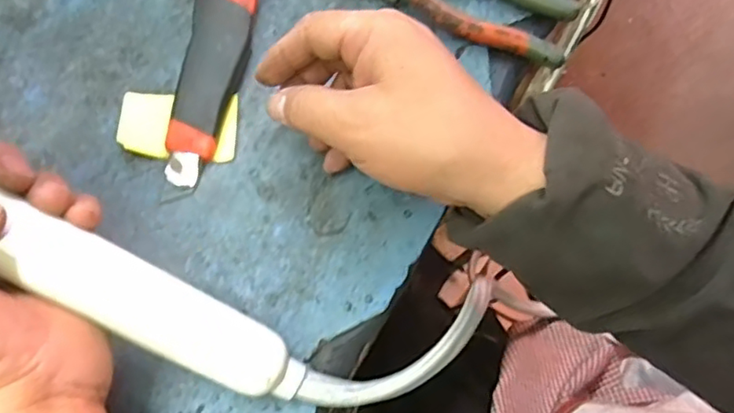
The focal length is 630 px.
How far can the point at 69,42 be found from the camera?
1.318ft

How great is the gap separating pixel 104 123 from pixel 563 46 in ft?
1.071

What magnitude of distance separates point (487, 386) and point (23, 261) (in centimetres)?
45.4

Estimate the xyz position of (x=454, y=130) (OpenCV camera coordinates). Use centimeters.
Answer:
(3.9, -3.5, 28.8)

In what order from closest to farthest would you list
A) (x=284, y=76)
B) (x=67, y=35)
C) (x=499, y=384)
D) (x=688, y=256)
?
(x=688, y=256) → (x=284, y=76) → (x=67, y=35) → (x=499, y=384)

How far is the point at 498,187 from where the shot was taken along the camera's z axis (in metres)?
0.298

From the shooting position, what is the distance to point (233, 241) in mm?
359

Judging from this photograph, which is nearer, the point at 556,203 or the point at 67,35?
the point at 556,203

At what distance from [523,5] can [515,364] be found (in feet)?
1.199

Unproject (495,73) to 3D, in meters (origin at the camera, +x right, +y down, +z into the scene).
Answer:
(0.084, -0.088, 0.420)

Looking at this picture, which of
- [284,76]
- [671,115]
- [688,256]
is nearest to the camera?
[688,256]

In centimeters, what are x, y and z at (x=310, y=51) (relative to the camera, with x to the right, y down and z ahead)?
(-3.1, -8.2, 33.5)

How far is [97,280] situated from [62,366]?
0.146 ft

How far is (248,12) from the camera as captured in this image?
398mm

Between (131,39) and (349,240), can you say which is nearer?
(349,240)

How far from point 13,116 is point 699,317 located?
1.318 feet

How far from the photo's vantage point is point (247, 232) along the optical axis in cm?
36.1

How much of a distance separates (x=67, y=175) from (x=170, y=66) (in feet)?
0.310

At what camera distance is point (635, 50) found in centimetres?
141.3

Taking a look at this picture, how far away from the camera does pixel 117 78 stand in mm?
396

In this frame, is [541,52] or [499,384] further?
[499,384]

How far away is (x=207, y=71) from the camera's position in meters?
0.382

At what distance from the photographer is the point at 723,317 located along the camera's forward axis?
311 millimetres
